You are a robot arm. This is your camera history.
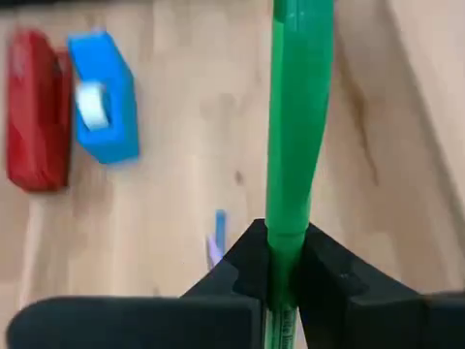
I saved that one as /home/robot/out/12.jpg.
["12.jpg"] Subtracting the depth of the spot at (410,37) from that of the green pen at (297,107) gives -12.8 cm.
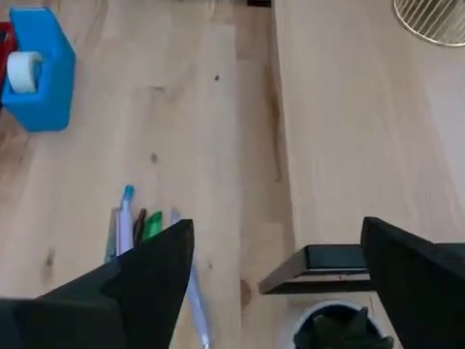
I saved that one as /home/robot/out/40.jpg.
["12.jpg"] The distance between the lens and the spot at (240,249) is 7.9 cm.
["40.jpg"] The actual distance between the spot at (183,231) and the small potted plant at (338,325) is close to 17.7 cm.
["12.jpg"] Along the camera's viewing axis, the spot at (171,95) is 36.7 cm out.
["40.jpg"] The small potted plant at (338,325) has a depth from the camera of 21.7 cm.
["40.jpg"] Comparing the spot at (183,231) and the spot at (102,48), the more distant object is the spot at (102,48).
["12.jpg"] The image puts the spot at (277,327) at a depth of 8.9 cm.
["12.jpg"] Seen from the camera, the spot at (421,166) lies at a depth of 31.3 cm.
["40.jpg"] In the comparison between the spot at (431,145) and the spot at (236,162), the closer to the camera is the spot at (431,145).
